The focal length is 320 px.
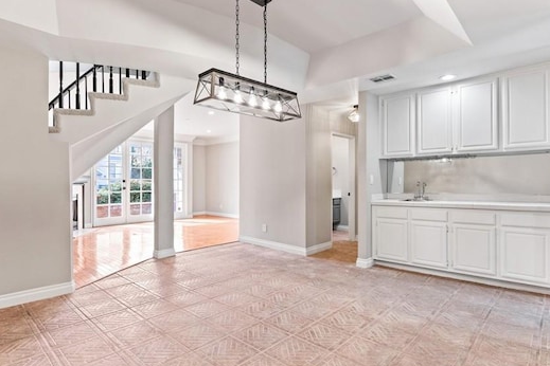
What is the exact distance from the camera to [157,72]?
3757 mm

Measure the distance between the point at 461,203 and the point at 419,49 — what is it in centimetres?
186

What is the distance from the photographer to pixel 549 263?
3.43 metres

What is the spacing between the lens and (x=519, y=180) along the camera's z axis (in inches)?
163

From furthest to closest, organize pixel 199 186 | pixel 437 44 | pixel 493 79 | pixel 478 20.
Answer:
pixel 199 186 > pixel 493 79 > pixel 437 44 > pixel 478 20

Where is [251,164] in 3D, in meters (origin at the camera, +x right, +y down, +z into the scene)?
(-0.45, -0.35, 6.05)

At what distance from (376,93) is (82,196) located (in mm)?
6992

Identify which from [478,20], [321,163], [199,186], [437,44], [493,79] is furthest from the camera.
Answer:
[199,186]

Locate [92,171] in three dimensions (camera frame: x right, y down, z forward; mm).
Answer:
(-4643, -283, 7835)

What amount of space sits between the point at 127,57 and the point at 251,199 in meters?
3.43

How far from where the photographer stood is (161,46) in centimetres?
301

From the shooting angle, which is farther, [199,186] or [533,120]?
[199,186]

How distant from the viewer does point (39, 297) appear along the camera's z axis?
3.04 m

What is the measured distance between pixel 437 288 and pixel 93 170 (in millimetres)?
7825

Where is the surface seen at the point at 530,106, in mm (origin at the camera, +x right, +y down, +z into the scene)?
(2782, -838, 3725)

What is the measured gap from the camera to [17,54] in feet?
9.59

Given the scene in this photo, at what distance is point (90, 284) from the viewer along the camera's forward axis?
3.57 metres

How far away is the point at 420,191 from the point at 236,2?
3.65m

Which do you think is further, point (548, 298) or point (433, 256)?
point (433, 256)

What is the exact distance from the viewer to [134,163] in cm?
870

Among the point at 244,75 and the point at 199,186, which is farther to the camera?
the point at 199,186

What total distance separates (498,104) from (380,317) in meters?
2.89

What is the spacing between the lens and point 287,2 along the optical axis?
316 centimetres
